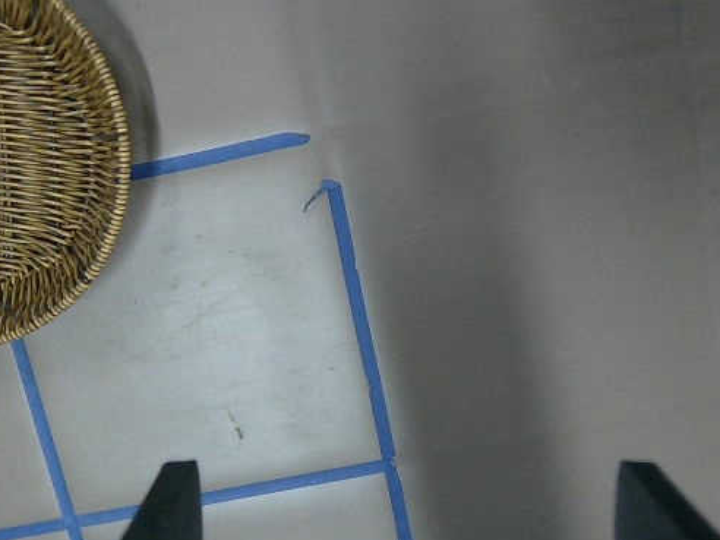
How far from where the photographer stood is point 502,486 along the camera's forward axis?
49.1 cm

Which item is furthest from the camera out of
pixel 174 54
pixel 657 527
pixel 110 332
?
pixel 110 332

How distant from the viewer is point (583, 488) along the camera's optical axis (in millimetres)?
493

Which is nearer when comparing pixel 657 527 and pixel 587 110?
pixel 657 527

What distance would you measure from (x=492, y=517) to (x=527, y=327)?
0.470 feet

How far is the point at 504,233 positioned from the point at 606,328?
98mm

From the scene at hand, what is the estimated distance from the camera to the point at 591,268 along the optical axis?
1.502 ft

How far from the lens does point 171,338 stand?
46.6 centimetres

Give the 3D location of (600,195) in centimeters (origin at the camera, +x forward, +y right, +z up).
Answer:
(44.7, 15.7, 4.9)

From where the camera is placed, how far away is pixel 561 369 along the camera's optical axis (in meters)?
0.47

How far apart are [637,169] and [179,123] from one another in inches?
11.67

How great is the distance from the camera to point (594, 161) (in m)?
0.44

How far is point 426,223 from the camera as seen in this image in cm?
45.0

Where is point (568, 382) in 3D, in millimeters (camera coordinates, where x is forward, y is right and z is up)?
(475, 144, -78)

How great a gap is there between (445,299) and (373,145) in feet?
0.37

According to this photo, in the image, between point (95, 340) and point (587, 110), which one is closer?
point (587, 110)

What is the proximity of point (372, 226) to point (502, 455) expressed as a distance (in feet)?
0.62

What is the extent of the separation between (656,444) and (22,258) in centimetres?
45.2

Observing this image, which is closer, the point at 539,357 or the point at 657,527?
the point at 657,527

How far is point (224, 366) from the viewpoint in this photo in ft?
1.54

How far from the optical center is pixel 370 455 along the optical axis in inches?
19.07

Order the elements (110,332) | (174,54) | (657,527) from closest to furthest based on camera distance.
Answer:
(657,527) < (174,54) < (110,332)

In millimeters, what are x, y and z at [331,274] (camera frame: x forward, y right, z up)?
(457, -19, -3)
